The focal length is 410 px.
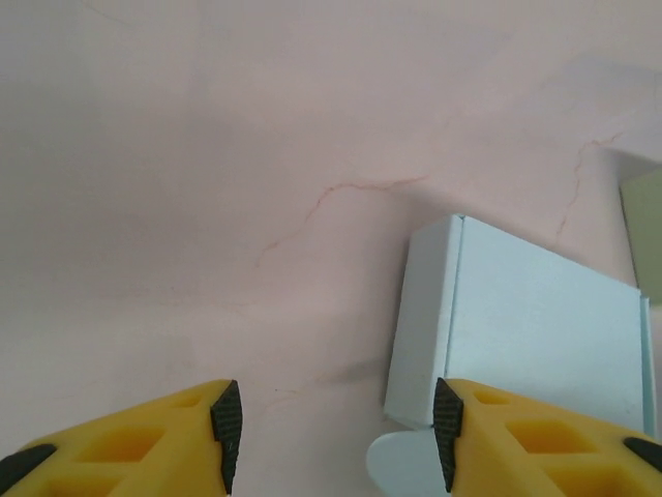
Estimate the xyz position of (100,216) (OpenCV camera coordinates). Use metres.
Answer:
(-0.105, -0.014, 0.184)

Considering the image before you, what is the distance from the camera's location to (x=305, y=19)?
10.13 inches

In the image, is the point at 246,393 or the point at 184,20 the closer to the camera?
the point at 246,393

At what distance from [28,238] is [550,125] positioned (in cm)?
35.5

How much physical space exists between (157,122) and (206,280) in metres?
0.084

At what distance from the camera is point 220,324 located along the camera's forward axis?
19.2cm

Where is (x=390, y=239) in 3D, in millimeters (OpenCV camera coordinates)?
(35, -5, 240)

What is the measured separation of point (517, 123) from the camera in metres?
0.310

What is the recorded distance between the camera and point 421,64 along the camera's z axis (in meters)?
0.286

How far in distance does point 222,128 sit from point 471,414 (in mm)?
191

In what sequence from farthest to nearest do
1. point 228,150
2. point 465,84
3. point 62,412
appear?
1. point 465,84
2. point 228,150
3. point 62,412

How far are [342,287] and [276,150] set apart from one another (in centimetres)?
8.4

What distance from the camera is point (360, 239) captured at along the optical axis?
0.232 metres

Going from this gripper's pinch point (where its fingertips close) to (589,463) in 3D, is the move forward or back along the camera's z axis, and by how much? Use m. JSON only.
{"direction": "back", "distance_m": 0.036}

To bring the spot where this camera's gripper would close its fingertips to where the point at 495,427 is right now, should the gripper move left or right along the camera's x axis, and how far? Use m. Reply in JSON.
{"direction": "right", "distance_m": 0.026}

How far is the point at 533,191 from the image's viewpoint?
298 mm

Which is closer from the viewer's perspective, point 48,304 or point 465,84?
point 48,304

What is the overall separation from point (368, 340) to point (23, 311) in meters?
0.157

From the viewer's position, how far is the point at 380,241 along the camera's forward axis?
0.237m

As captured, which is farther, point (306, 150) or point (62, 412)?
point (306, 150)

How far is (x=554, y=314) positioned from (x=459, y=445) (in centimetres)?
17.4

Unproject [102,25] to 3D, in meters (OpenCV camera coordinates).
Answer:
(-0.117, -0.114, 0.206)

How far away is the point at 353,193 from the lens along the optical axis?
23.8 centimetres

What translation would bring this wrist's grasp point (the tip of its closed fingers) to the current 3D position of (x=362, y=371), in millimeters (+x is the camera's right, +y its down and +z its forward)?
(15, 30, 119)

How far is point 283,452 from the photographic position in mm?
188

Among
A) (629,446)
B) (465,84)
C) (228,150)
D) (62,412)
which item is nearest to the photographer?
(629,446)

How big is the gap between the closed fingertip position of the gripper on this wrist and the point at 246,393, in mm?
109
